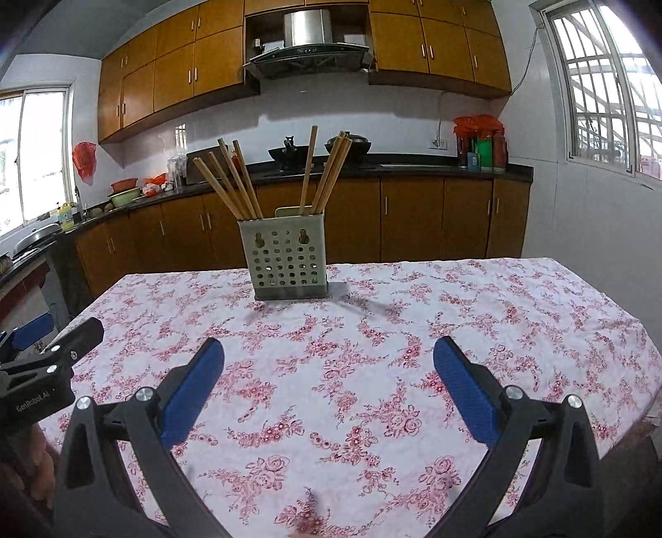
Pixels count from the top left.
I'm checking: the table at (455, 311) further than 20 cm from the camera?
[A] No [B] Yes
[B]
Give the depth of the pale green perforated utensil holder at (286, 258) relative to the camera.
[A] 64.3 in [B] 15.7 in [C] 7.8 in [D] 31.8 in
[B]
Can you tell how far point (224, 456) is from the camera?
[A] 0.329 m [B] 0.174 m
[B]
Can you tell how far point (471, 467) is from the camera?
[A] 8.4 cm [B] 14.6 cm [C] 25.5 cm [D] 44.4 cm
[B]
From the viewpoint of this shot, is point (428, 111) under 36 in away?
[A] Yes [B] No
[B]
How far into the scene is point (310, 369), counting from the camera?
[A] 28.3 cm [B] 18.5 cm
[A]
